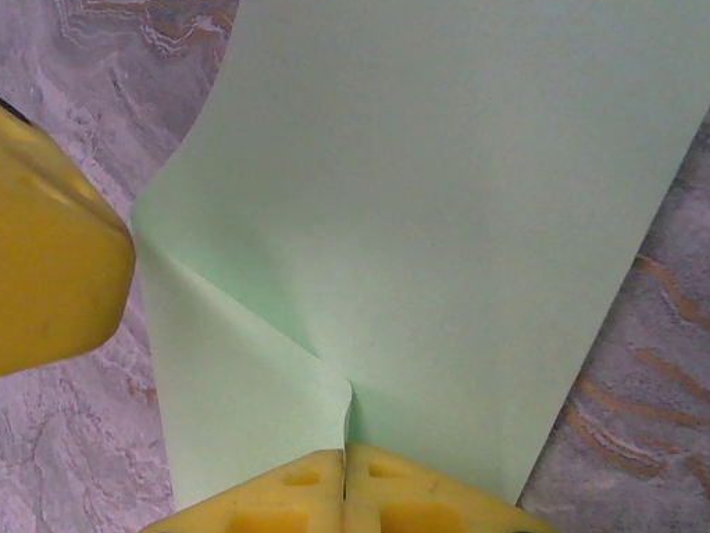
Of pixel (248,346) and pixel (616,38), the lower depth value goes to pixel (616,38).
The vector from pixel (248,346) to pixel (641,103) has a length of 8 cm.
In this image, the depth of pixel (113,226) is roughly 7 cm.
